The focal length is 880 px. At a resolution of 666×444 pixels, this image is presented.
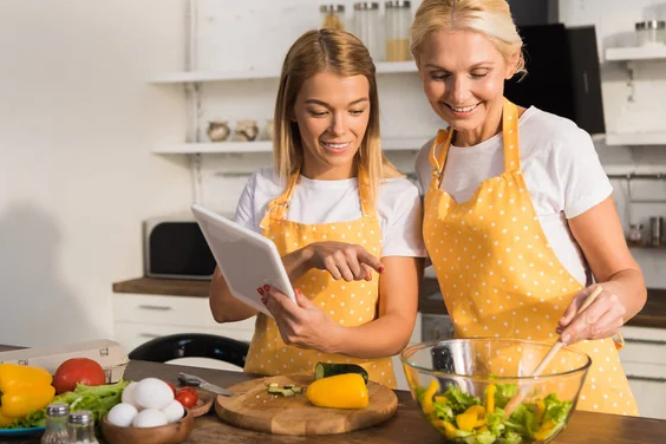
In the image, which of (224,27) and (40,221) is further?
(224,27)

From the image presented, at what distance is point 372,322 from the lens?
1.80 metres

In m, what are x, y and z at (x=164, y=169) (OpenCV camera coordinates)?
(-0.80, -0.25, 4.20)

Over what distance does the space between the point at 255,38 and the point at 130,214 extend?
102 cm

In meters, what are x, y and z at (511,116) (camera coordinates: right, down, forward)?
(0.36, -0.21, 1.76)

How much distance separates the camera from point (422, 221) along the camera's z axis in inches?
75.2

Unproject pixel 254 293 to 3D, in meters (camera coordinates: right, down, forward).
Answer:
(-0.15, 0.14, 1.66)

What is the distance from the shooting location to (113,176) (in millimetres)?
3820

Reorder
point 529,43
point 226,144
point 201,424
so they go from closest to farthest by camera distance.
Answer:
point 201,424, point 529,43, point 226,144

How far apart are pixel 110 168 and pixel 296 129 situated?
199 centimetres

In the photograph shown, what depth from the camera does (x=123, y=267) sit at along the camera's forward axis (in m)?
3.92

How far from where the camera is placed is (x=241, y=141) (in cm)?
406

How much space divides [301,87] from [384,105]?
2123mm

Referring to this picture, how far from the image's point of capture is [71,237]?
11.7 feet

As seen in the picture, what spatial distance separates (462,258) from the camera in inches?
69.7

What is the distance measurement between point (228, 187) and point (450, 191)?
8.49 ft

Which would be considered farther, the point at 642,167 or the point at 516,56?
the point at 642,167

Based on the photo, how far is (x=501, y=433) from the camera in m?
1.26

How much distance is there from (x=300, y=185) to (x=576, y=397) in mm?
884

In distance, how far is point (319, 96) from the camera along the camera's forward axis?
1.84 meters

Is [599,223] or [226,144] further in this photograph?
[226,144]

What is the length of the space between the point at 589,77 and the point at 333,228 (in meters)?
1.78

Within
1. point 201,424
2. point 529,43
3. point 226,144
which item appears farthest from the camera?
point 226,144
